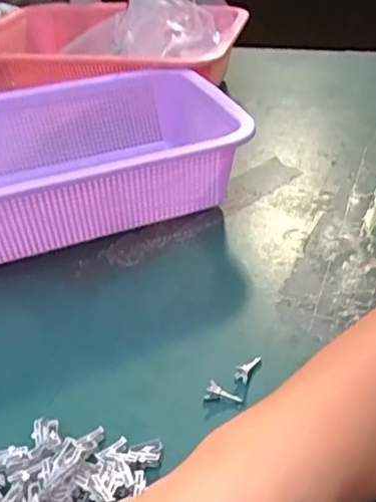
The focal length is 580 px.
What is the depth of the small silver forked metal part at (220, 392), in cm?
31.9
